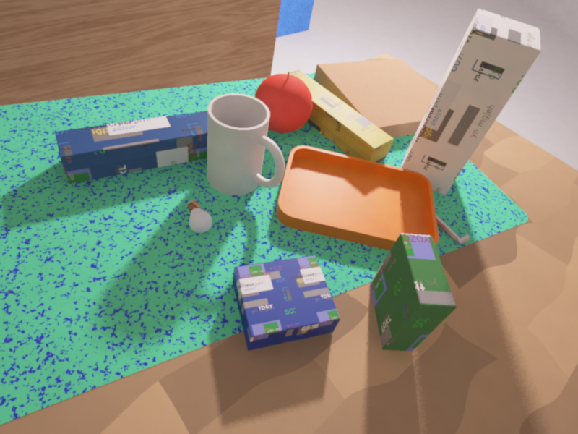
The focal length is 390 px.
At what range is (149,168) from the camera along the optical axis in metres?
0.464

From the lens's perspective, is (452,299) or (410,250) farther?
(410,250)

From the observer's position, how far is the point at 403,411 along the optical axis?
1.084 feet

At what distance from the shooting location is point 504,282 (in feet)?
1.452

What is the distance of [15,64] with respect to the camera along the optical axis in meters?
0.661

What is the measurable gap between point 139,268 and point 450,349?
310 millimetres

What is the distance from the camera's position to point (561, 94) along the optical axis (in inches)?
89.58

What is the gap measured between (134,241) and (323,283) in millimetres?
195

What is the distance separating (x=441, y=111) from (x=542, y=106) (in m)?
2.121

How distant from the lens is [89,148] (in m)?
0.416

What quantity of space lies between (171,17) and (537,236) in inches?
29.98

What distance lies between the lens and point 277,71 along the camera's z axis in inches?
75.18

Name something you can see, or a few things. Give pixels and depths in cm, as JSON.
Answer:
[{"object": "box", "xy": [410, 293], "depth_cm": 31.7}]

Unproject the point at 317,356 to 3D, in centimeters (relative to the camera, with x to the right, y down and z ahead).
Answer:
(2.6, 12.5, 35.0)

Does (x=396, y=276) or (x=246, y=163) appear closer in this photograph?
(x=396, y=276)

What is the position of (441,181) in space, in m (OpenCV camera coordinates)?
(0.200, -0.047, 0.513)

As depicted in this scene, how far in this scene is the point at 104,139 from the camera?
0.429m

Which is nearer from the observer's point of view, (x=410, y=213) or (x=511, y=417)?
(x=511, y=417)
